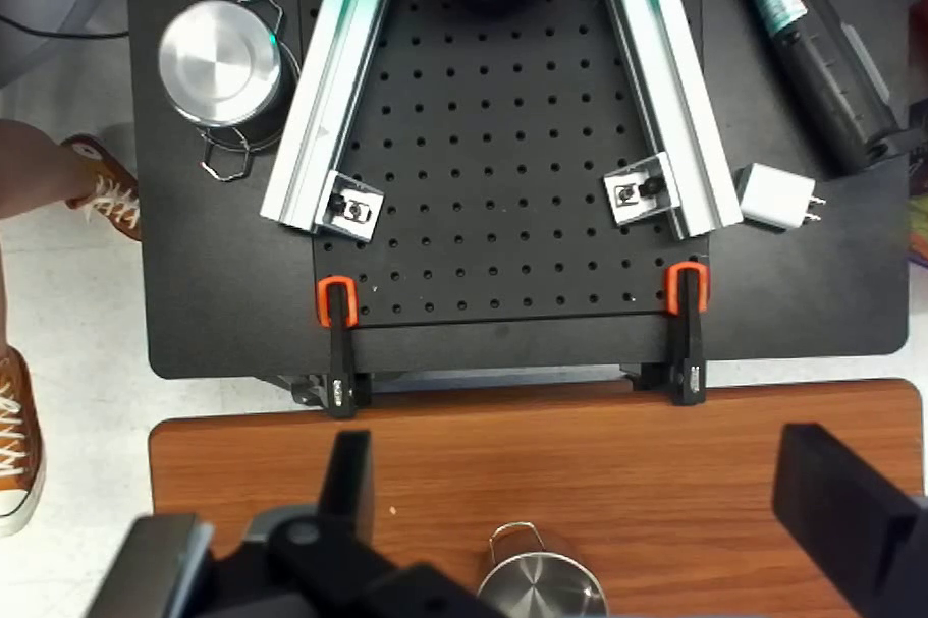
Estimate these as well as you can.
Operator: If the image were rotated 90 degrees clockwise, would the black perforated platform at (x=499, y=173) be above or below the white charger at (x=777, y=197)?
Robot: above
Operator: To touch the black perforated platform at (x=499, y=173) and then the white charger at (x=777, y=197), should the gripper travel to the right or left?
Robot: right
